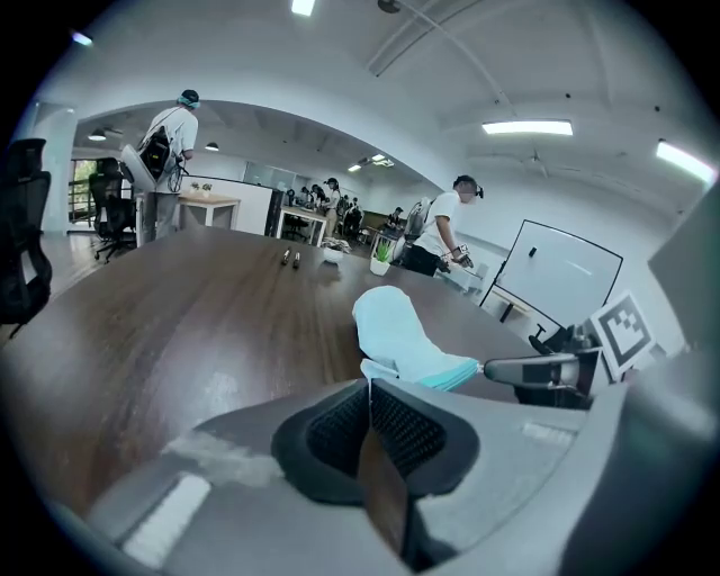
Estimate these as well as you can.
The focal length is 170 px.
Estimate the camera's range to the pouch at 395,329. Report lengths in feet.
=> Approx. 0.7 feet
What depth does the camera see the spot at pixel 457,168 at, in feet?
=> Approx. 9.1 feet
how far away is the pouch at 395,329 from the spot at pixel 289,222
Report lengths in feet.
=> Approx. 13.6 feet
